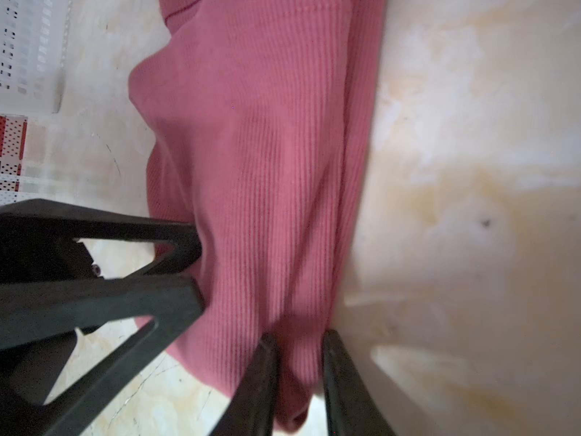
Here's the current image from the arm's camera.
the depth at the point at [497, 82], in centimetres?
6.9
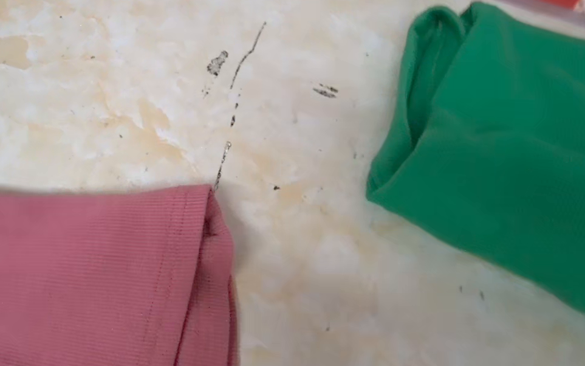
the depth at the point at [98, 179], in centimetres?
22.1
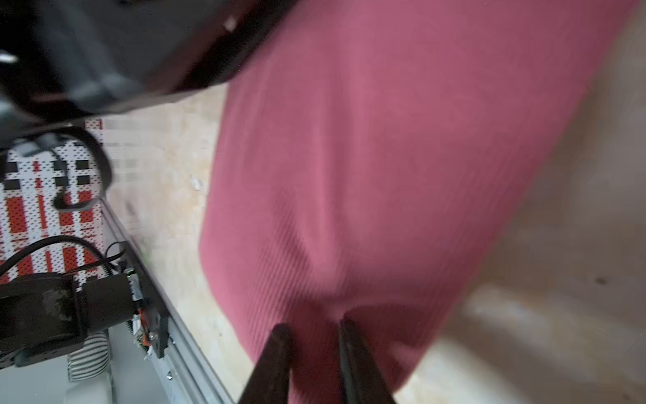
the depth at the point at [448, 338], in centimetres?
10.4
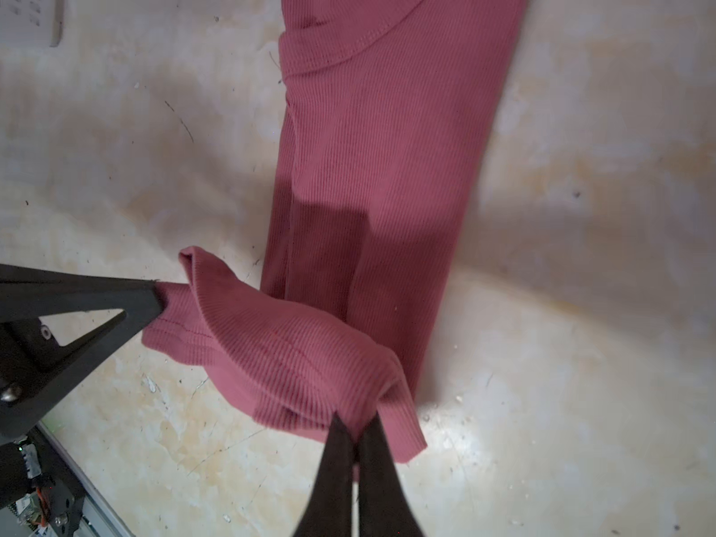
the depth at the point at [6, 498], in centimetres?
32.9
